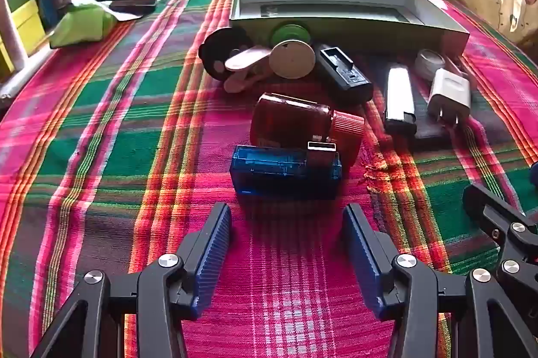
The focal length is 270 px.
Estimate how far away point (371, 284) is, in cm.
7.4
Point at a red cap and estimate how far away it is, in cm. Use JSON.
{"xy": [347, 127], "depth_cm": 13.0}
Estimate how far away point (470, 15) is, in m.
0.371
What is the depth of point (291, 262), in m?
0.111
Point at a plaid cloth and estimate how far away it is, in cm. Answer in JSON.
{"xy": [106, 160], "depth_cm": 14.9}
